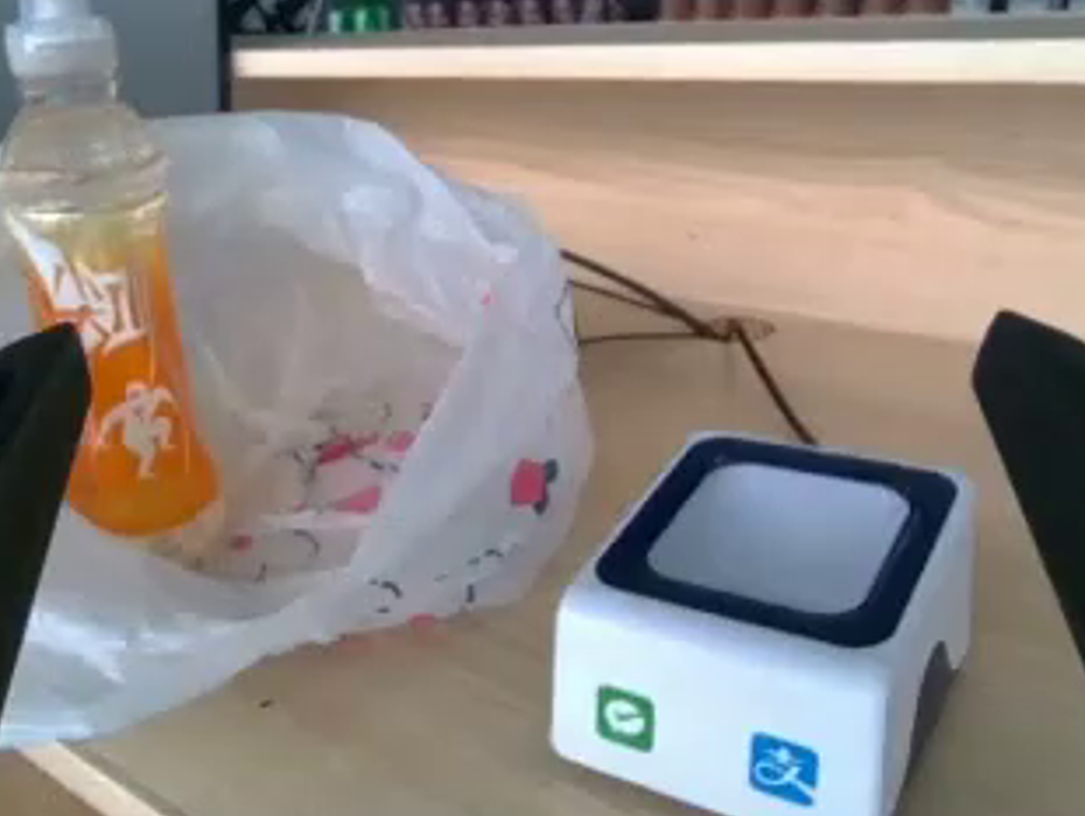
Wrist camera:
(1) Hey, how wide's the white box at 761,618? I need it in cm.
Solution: 10.7 centimetres.
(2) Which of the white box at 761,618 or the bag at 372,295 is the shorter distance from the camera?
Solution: The white box.
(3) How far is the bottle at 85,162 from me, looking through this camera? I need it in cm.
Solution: 42.9 centimetres.
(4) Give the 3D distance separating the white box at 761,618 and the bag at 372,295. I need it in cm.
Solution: 29.6 centimetres.
